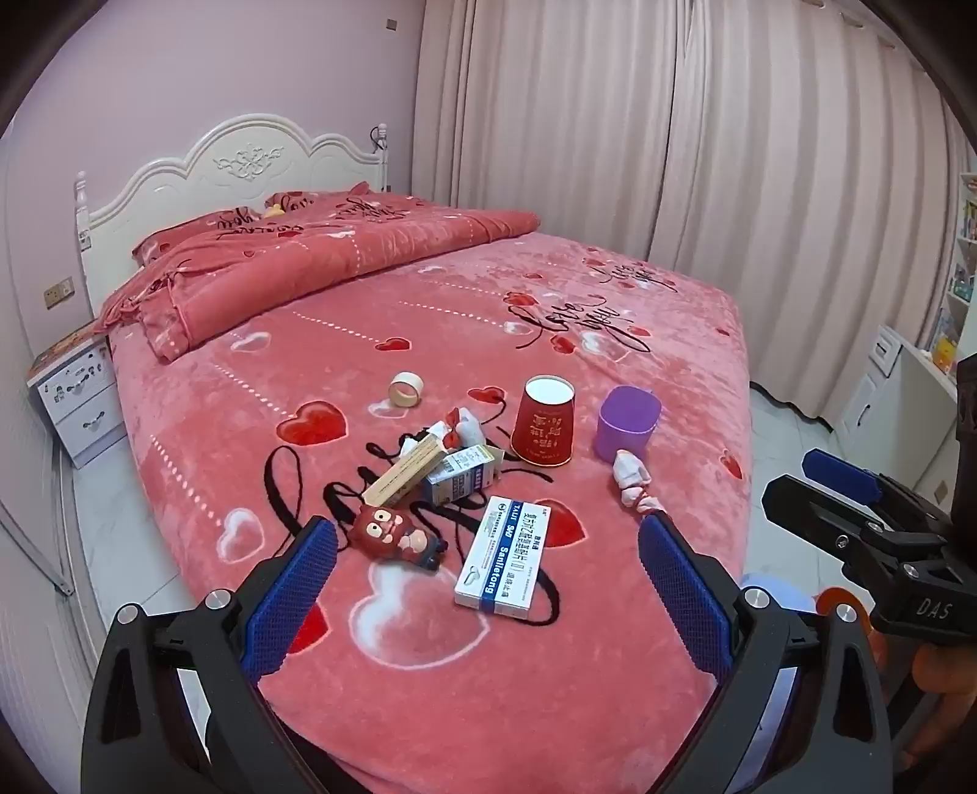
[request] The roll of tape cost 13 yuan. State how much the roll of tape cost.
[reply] The roll of tape cost 13 yuan.
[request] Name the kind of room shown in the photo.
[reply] A bedroom
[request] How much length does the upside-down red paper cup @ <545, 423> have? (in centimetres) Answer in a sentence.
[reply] From one end to the other, the upside-down red paper cup @ <545, 423> is roughly 9.6 centimetres.
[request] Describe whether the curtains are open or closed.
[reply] The curtains are closed.
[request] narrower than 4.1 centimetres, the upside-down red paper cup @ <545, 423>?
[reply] No
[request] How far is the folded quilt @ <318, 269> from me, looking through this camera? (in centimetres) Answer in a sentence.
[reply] As far as I can tell, the folded quilt @ <318, 269> is 78.9 centimetres from the camera.
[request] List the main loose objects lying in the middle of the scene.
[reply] Tape roll, two cups, small boxes, small figurines
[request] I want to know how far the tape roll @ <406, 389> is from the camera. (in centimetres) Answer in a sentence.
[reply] The tape roll @ <406, 389> has a depth from the camera of 46.7 centimetres.
